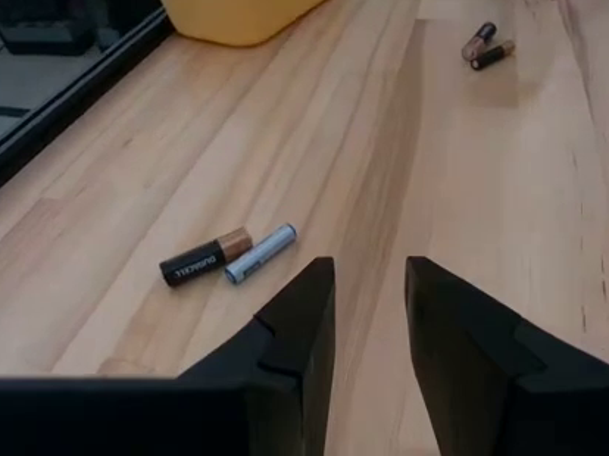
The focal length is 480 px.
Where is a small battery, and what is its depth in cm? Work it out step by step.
Pixel: (281, 237)
Edge pixels: (228, 278), (293, 230)
Apparent size = √((293 - 228)² + (278 - 230)²) = 81 px
True size ≈ 4.3 cm
Distance = focal length · true size / apparent size = 480 · 4.3 / 81 = 25.5 cm
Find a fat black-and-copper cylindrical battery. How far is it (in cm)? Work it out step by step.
Pixel: (219, 250)
Edge pixels: (163, 276), (249, 237)
Apparent size = √((249 - 163)² + (276 - 237)²) = 94 px
True size ≈ 4.8 cm
Distance = focal length · true size / apparent size = 480 · 4.8 / 94 = 24.5 cm
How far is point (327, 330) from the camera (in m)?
0.083
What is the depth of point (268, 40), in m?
0.458
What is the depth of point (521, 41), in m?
0.407
